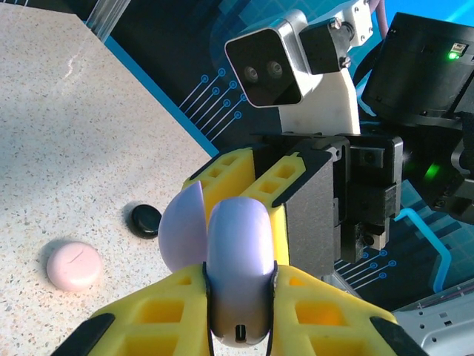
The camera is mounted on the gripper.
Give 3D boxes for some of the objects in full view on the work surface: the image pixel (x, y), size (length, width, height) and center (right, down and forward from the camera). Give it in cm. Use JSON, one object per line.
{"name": "pink round object", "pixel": [75, 266], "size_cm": [4.5, 4.1, 2.1], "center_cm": [-16.2, 9.0, 28.1]}

